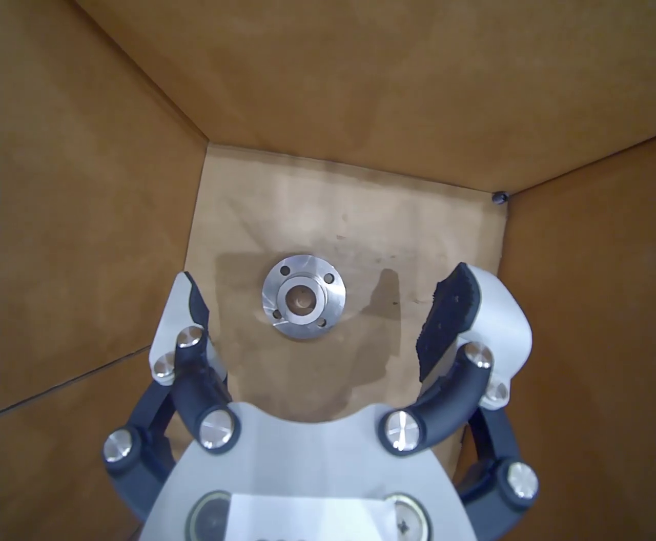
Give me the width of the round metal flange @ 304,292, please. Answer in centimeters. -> 5.6 centimetres
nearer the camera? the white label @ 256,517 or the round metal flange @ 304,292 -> the white label
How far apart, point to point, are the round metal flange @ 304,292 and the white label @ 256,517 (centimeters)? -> 12.0 centimetres
